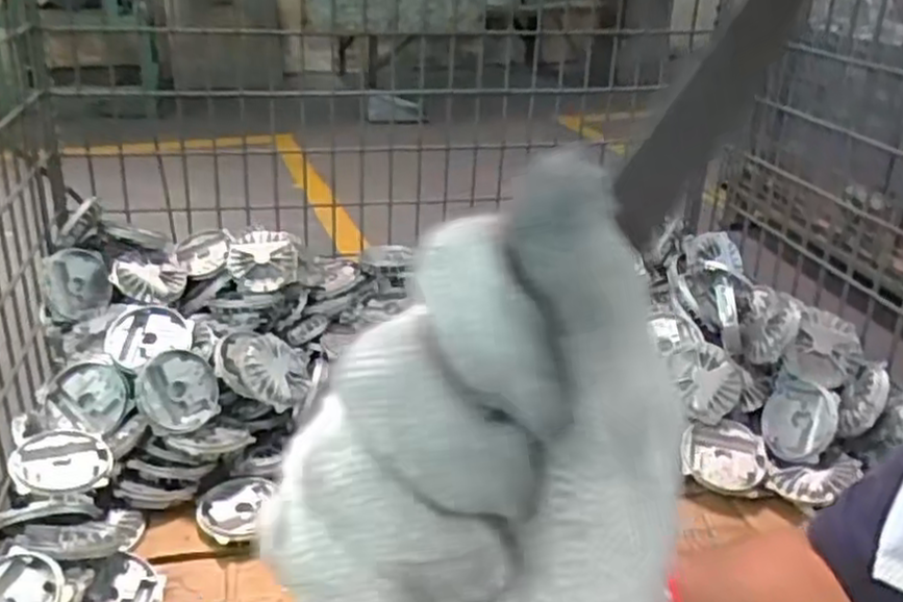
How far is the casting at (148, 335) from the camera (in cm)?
108.4
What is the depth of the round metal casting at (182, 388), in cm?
102.4
